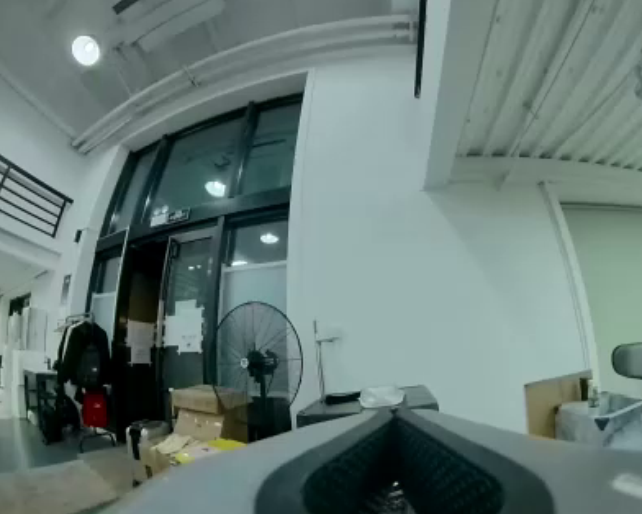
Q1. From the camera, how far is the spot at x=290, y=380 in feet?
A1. 5.3 feet

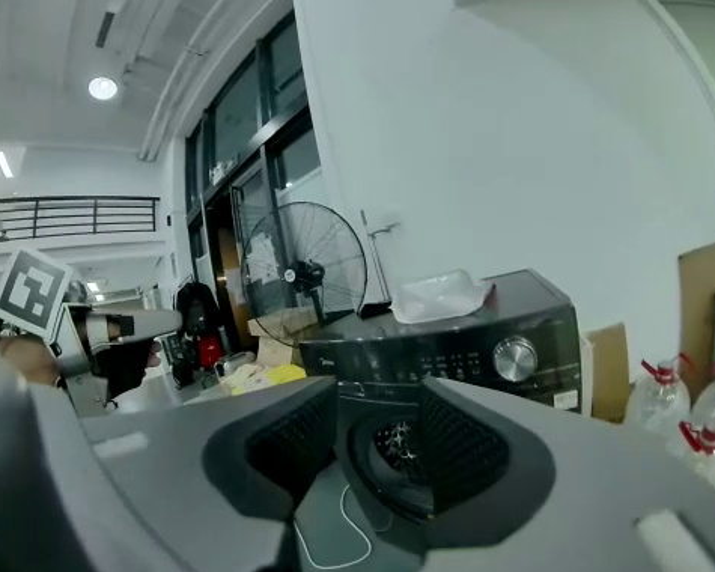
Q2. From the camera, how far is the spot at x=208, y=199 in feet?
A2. 9.3 feet

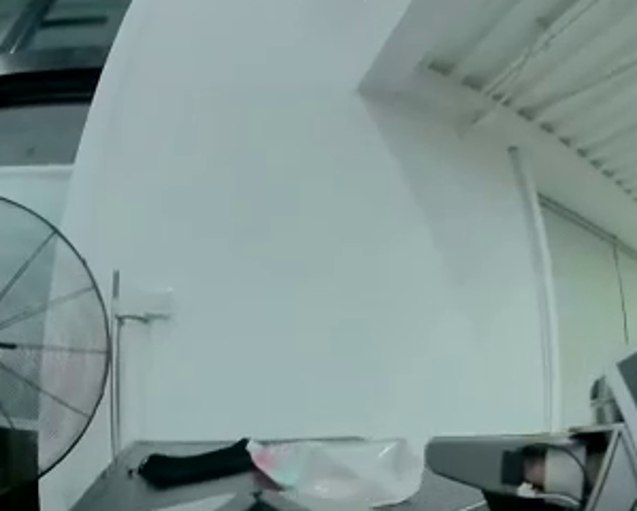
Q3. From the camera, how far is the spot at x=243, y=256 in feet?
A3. 3.7 feet

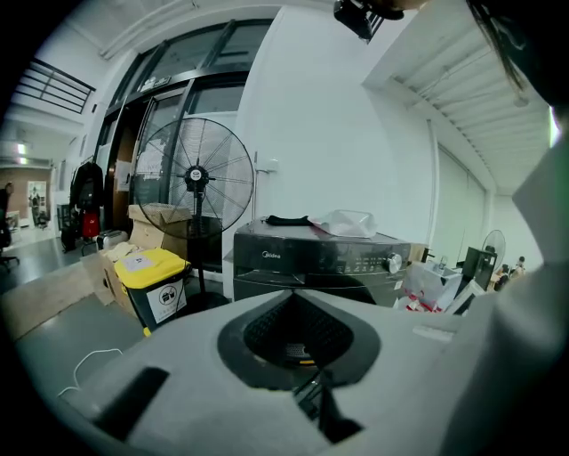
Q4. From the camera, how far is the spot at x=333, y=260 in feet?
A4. 1.1 feet

